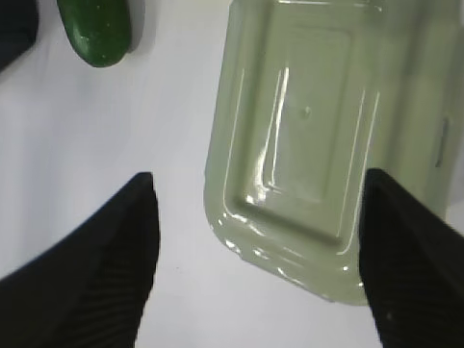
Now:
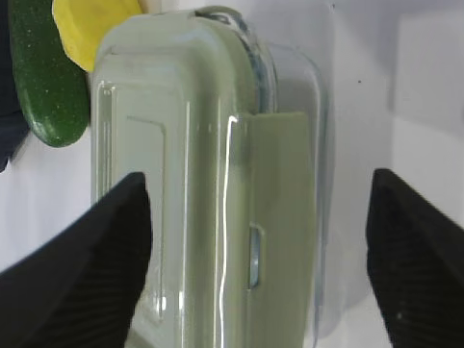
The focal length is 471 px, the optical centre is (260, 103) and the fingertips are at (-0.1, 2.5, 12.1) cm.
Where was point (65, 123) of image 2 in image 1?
[113, 43]
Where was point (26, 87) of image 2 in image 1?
[76, 0]
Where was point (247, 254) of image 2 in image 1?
[439, 139]
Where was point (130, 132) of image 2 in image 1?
[298, 38]
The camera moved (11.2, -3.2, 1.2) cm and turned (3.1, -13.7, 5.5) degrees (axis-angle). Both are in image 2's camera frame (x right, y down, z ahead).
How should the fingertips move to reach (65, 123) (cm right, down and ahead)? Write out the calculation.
Same point in image 1: (113, 43)
Lens distortion: small
Without the rotation = (113, 43) rotated by (-3.1, 13.7, -5.5) degrees = (227, 79)
Disparity in x = 227 − 65 = 162 px
Pixels from centre = 227 − 260 = -33 px
Depth = (focal length × move right − pixels from centre × move ahead) ÷ disparity = (471 × 11.2 − (-33) × 1.2) ÷ 162 = (5275.2 − (-39.6)) ÷ 162 = 5314.8 ÷ 162 = 32.8 cm
Right of the camera ≈ -13.4 cm
Down from the camera ≈ 1.4 cm
From the fingertips = (right, down, depth) − fingertips = (-13.4, 1.4, 32.8) − (-0.1, 2.5, 12.1) = (-13.3, -1.1, 20.7) cm
Between the fingers? no
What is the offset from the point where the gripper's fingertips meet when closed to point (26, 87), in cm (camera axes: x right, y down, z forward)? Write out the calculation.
Same point in image 1: (76, 0)
Lens distortion: small
Without the rotation = (76, 0) rotated by (-3.1, 13.7, -5.5) degrees = (191, 44)
Disparity in x = 191 − 26 = 165 px
Pixels from centre = 191 − 260 = -69 px
Depth = (focal length × move right − pixels from centre × move ahead) ÷ disparity = (471 × 11.2 − (-69) × 1.2) ÷ 165 = (5275.2 − (-82.8)) ÷ 165 = 5358 ÷ 165 = 32.5 cm
Right of the camera = (x − centre x) × depth ÷ focal length = (26 − 260) × 32.5 ÷ 471 = -16.1 cm
Down from the camera = (y − centre y) × depth ÷ focal length = (87 − 103) × 32.5 ÷ 471 = -1.1 cm
From the fingertips = (right, down, depth) − fingertips = (-16.1, -1.1, 32.5) − (-0.1, 2.5, 12.1) = (-16.0, -3.6, 20.4) cm
Between the fingers? no
